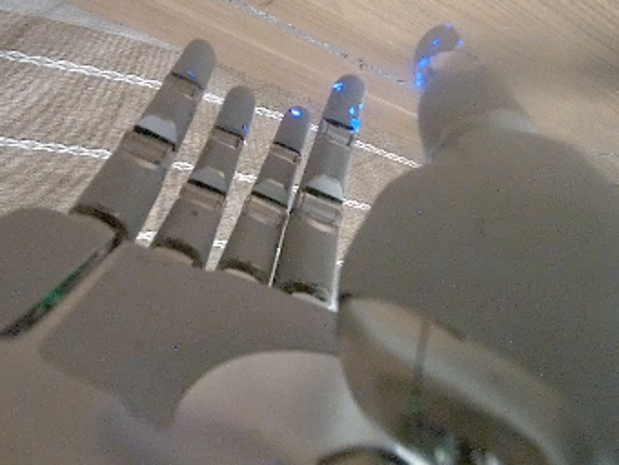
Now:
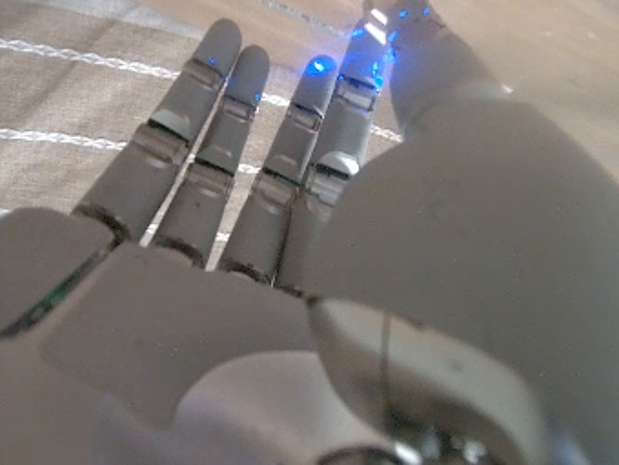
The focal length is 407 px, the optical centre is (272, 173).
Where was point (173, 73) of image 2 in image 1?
[107, 72]
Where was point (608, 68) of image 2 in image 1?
[483, 22]
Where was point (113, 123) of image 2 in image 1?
[40, 123]
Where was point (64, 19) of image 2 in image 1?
out of view
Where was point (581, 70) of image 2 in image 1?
[464, 27]
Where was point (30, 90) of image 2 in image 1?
out of view
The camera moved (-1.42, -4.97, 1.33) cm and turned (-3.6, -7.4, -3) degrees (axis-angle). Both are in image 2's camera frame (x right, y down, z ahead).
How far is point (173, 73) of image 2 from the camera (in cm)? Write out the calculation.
Same point in image 1: (107, 72)
Lens distortion: small, but non-square pixels can throw off triangulation
Estimated depth ~ 58.9 cm
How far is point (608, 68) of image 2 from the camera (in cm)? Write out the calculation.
Same point in image 1: (483, 22)
Lens distortion: small, but non-square pixels can throw off triangulation
Estimated depth ~ 25.4 cm
